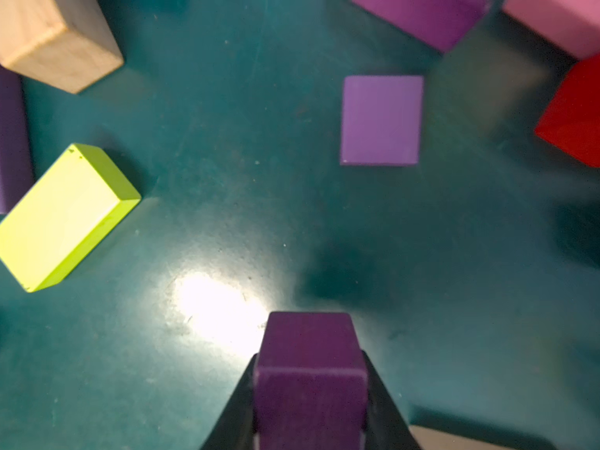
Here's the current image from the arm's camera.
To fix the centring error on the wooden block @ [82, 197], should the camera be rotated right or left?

left

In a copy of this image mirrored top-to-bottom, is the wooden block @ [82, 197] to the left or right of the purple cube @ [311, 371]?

left

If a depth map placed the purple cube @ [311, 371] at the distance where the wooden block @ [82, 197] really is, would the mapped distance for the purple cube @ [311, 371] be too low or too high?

too high

